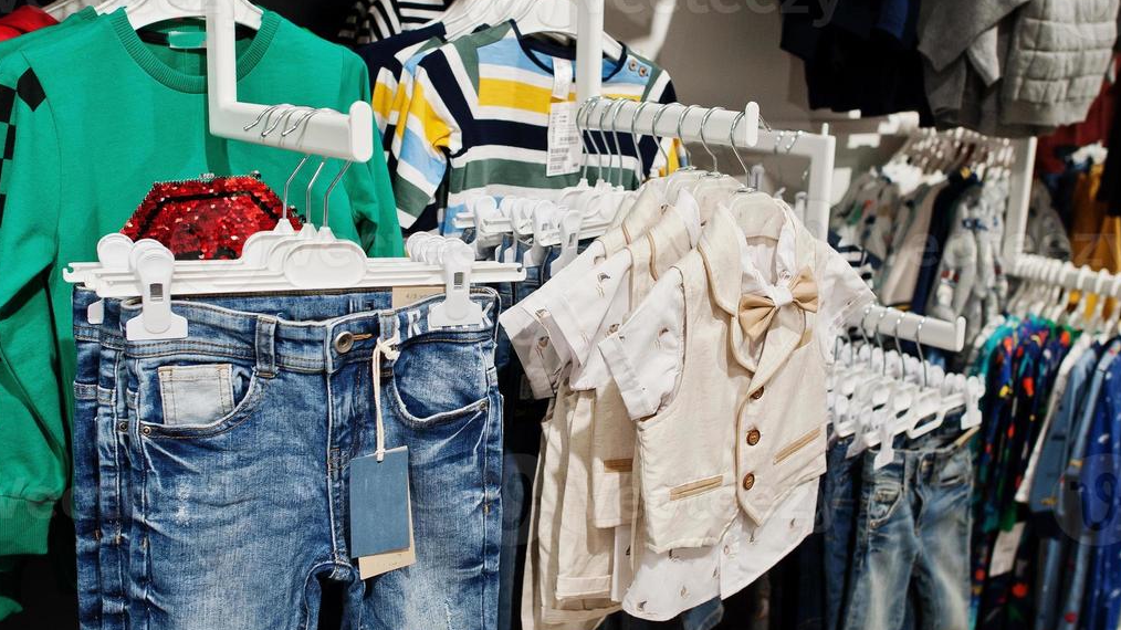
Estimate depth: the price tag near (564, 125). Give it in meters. 1.26
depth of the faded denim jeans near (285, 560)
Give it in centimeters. 95
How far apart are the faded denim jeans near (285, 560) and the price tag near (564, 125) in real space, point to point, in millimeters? 501
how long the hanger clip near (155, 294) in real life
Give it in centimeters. 7
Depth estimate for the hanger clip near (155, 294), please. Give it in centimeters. 87
